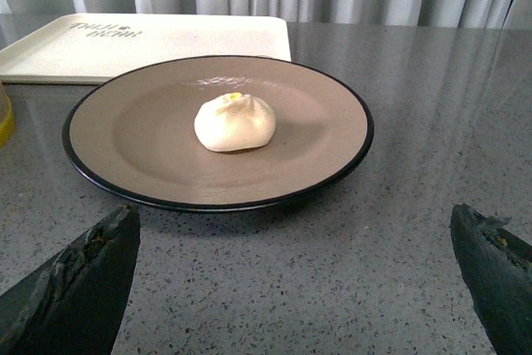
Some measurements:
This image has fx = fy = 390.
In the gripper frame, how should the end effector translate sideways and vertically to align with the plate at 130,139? left: 4.1 inches, then down: 3.2 inches
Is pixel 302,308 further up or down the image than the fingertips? down
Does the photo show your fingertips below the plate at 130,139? yes
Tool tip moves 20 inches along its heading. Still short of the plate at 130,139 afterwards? no
